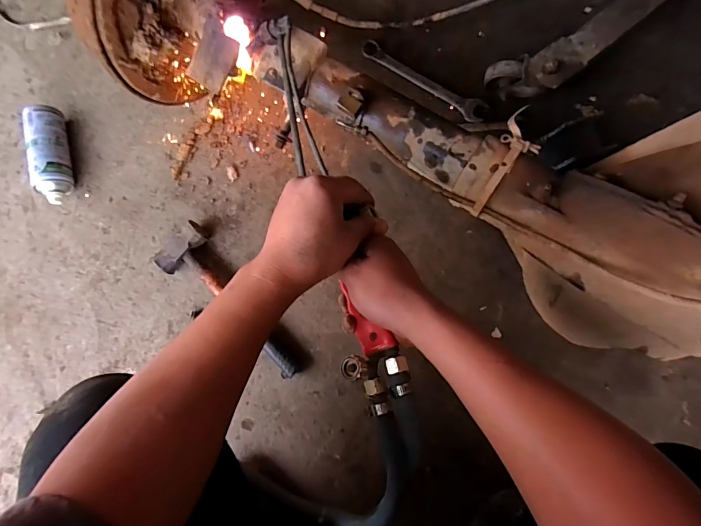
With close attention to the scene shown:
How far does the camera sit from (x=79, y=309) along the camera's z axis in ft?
2.46

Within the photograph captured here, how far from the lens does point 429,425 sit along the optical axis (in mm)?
646

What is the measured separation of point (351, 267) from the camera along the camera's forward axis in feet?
1.21

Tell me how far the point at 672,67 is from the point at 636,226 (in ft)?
1.52

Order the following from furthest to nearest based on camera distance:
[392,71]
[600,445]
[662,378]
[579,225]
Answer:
[392,71] → [662,378] → [579,225] → [600,445]

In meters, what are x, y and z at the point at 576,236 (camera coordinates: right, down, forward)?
(0.236, -0.027, 0.418)

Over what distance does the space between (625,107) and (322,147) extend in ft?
1.64

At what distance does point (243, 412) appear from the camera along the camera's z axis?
68.4 cm

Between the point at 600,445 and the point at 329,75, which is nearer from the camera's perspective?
the point at 600,445

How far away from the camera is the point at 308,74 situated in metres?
0.53

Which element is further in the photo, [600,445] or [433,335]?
[433,335]

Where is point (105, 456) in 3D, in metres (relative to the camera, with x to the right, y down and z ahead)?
(-0.157, 0.124, 0.259)

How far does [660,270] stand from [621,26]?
44.8 cm

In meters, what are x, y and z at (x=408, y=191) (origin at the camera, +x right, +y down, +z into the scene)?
(0.099, -0.124, 0.690)

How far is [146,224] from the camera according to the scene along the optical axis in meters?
0.75

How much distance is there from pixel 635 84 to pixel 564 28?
153mm

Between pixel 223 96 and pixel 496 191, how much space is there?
1.768 ft

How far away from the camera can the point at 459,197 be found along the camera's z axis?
0.50m

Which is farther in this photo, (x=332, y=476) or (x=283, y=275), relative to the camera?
(x=332, y=476)

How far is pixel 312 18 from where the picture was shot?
742 mm

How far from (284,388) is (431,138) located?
460 millimetres

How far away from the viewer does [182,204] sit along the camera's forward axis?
2.439 ft

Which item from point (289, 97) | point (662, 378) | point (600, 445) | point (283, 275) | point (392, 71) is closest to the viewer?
point (600, 445)
